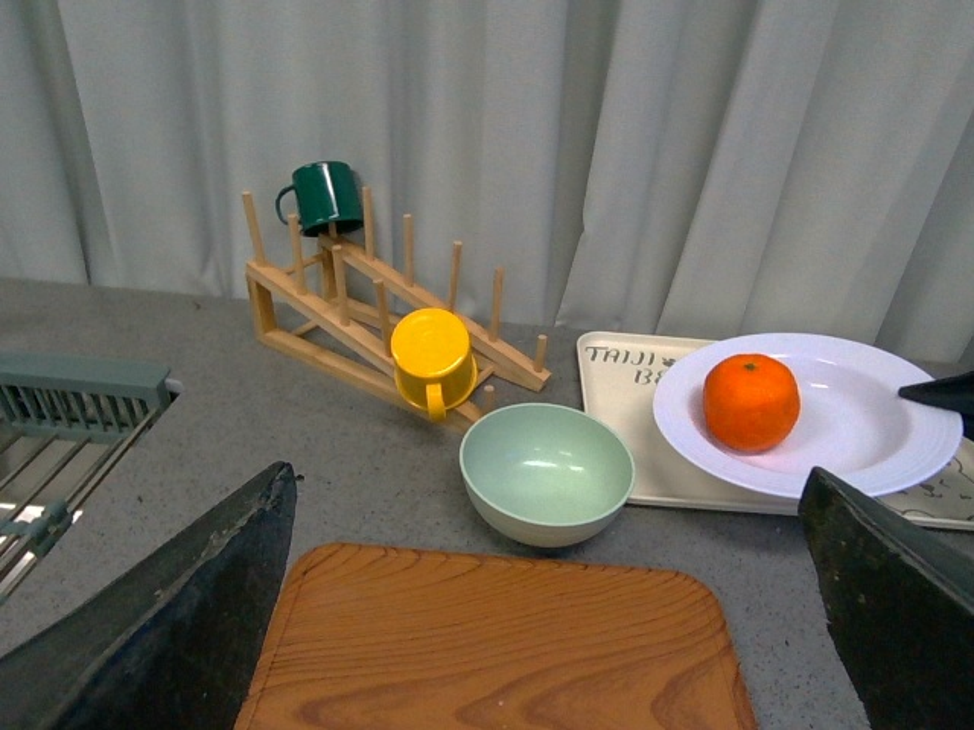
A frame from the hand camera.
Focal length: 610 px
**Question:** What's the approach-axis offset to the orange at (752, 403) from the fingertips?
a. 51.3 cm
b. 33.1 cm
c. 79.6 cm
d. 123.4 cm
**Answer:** b.

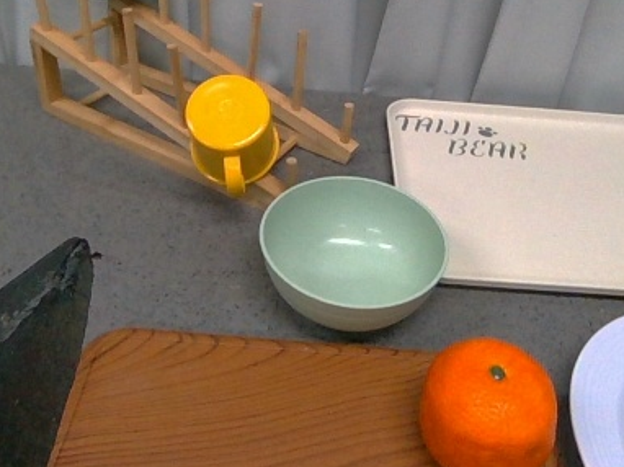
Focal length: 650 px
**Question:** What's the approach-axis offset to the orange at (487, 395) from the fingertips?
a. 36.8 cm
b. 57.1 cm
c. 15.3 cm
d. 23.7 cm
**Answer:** c.

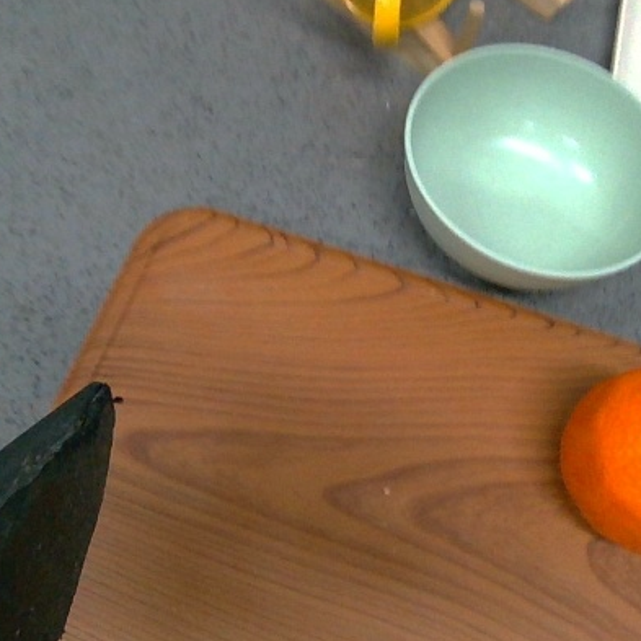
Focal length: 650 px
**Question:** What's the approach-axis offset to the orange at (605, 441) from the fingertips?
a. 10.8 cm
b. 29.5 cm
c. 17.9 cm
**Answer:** a.

